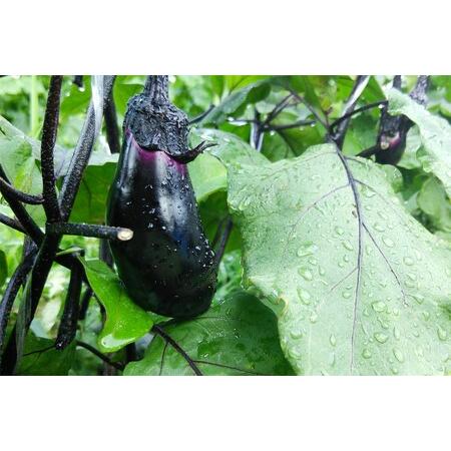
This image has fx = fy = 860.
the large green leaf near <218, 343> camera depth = 64.2 centimetres
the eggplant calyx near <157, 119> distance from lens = 61.5 centimetres
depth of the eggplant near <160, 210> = 60.3 centimetres
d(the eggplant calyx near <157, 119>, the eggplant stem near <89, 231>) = 10.6 centimetres
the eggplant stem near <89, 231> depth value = 55.7 centimetres
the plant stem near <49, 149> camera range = 55.2 centimetres
